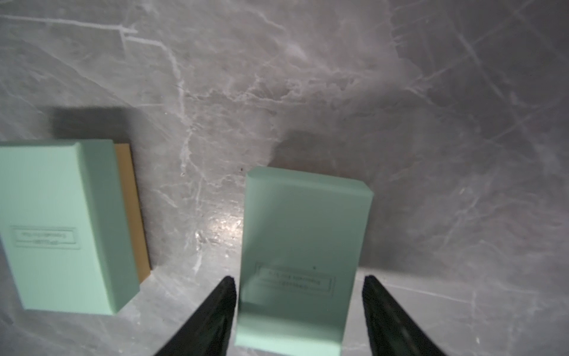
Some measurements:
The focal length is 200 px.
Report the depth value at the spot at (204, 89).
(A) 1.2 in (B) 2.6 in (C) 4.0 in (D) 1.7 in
C
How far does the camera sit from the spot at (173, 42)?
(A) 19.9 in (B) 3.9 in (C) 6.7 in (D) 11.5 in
B
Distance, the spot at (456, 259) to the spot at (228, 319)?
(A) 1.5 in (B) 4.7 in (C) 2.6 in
B
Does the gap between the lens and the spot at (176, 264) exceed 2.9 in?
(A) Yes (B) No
A
